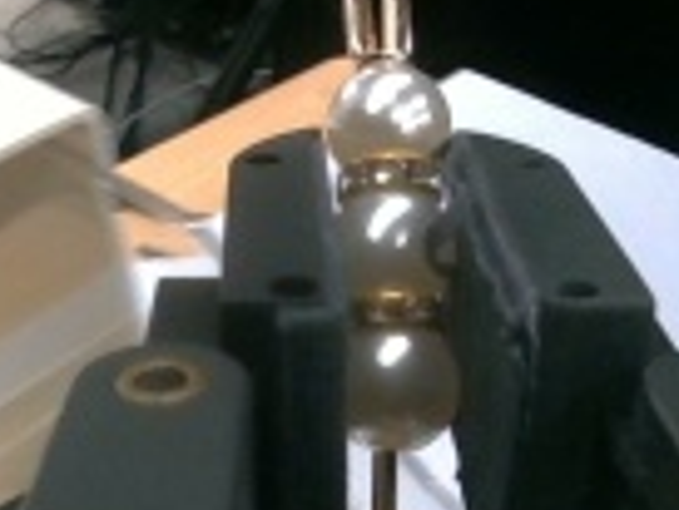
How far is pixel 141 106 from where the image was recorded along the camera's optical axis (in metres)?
2.099

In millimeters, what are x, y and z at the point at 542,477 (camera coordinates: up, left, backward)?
(-18, -17, -88)

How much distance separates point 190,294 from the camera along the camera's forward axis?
0.099 m

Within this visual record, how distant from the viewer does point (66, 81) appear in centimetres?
215.5

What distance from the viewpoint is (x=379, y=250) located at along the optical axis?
0.100 metres

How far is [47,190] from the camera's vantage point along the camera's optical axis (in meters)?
0.183

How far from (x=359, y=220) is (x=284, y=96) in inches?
26.19

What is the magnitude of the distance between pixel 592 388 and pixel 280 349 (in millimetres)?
25

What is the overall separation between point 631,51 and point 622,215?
821mm

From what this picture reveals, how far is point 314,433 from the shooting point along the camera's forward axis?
0.087 meters

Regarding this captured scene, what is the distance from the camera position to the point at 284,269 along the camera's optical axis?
0.091m

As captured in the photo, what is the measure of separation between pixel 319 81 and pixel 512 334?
0.705m

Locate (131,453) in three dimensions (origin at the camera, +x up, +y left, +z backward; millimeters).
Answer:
(-13, 14, -71)

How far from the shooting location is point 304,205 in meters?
0.100

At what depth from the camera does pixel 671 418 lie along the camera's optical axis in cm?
7.6

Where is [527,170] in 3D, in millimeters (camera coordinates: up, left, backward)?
(8, -18, -105)
